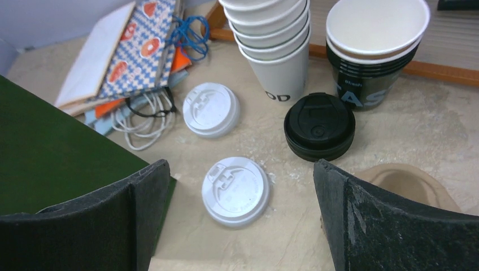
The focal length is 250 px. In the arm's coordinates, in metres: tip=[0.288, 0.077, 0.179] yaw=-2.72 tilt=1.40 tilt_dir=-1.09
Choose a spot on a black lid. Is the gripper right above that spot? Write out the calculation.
Black lid: pixel (319, 121)
Going straight down, the gripper lands at: (286, 217)
Gap right in the image ≈ 0.055 m
Gap up in the image ≈ 0.103 m
Image right, in the arm's axes = (cos(yaw), sin(yaw)) = (cos(-2.72), sin(-2.72)) = (-0.912, -0.409)
Image up, in the arm's axes = (-sin(yaw), cos(yaw)) = (0.409, -0.912)
Move = gap right × image right + gap up × image up = 0.055 × (-0.912, -0.409) + 0.103 × (0.409, -0.912) = (-0.008, -0.116) m
Target = tip + move = (0.288, 0.077) + (-0.008, -0.116) = (0.280, -0.039) m
Distance to move = √((-0.008)² + (-0.116)²) = 0.116 m
Lined up (within 0.02 m)? 0.116 ≥ 0.02, so no
